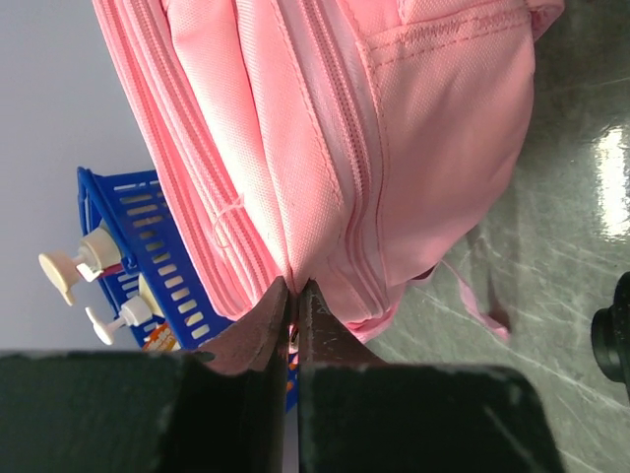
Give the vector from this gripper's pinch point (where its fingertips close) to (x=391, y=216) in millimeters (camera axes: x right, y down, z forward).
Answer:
(36, -27, 2)

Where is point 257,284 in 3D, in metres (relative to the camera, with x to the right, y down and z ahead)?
(-0.022, 0.017, 0.150)

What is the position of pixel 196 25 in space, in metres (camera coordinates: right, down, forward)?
(-0.043, -0.078, 0.139)

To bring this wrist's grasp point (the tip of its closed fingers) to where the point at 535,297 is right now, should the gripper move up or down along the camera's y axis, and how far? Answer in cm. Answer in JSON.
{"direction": "down", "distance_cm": 3.0}

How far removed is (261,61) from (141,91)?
0.076 metres

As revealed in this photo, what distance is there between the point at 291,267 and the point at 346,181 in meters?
0.034

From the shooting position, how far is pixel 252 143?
0.134m

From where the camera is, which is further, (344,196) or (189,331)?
(189,331)

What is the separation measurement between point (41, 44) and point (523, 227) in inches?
30.30

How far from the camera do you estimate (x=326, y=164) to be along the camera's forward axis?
0.410 ft

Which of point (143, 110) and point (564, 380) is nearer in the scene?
point (143, 110)

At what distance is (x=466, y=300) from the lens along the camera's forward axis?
1.196ft

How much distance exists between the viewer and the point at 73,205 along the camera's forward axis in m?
0.672

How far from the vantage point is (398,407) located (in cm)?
3.1

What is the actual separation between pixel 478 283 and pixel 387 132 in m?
0.261

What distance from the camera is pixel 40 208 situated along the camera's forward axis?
642mm

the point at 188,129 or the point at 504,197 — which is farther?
the point at 504,197

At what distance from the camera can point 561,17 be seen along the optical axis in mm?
232

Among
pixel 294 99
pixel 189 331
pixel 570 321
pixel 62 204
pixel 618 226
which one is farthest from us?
pixel 62 204

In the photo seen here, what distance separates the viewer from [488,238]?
1.057 ft

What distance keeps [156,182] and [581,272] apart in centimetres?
46.0

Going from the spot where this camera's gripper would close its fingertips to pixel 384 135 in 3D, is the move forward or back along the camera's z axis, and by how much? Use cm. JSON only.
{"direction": "back", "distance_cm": 2.0}

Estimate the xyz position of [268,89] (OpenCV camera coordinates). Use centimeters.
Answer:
(-1.5, -4.9, 12.7)

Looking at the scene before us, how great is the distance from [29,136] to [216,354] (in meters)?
0.739

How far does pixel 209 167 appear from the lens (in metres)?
0.153

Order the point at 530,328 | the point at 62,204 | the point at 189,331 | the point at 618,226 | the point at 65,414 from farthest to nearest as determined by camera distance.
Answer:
1. the point at 62,204
2. the point at 189,331
3. the point at 530,328
4. the point at 618,226
5. the point at 65,414

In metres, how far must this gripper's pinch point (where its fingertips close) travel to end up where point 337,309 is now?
0.022
